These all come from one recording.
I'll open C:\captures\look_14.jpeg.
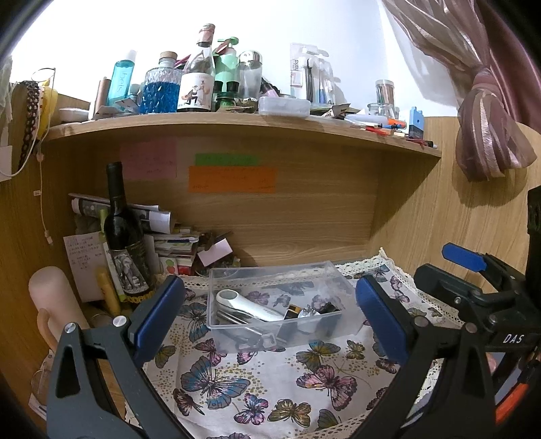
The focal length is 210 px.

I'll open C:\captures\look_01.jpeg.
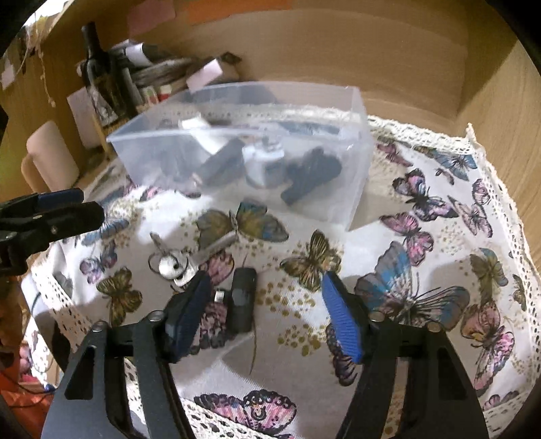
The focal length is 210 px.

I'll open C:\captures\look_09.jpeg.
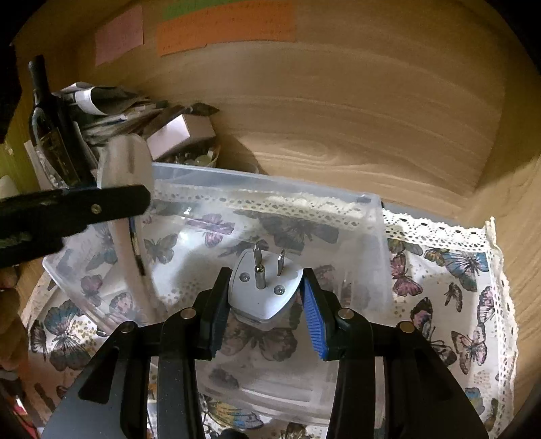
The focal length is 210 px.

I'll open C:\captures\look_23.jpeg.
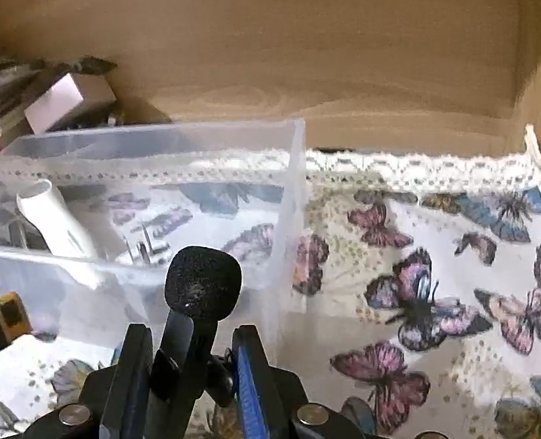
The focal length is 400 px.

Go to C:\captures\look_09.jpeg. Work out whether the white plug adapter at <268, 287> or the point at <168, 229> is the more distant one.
I'd go with the point at <168, 229>.
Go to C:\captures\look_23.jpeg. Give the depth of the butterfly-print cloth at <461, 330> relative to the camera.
The camera is 21.9 centimetres from the butterfly-print cloth at <461, 330>.
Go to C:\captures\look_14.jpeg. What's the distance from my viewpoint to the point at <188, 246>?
Maybe 37.5 centimetres.
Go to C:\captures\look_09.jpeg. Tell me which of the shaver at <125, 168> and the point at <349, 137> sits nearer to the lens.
the shaver at <125, 168>
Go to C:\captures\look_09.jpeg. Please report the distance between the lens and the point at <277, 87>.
I'd say 22.7 centimetres.
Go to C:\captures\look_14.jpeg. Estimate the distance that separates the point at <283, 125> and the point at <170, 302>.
Looks like 23.8 centimetres.
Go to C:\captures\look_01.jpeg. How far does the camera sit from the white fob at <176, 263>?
The depth is 15.0 centimetres.
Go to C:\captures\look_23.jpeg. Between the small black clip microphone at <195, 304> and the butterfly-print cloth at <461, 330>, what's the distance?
~18.7 centimetres
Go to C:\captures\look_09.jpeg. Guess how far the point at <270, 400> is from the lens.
It's 11.0 centimetres away.
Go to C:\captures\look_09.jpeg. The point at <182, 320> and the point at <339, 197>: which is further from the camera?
Probably the point at <339, 197>.
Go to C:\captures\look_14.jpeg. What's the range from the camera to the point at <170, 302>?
Roughly 8.8 centimetres.
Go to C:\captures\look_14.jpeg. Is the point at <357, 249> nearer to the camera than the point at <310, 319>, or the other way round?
Pretty sure it's the point at <310, 319>.
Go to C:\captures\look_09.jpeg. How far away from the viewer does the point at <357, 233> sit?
About 22.5 centimetres from the camera.
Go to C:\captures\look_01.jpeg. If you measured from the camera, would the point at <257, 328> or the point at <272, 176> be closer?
It's the point at <257, 328>.
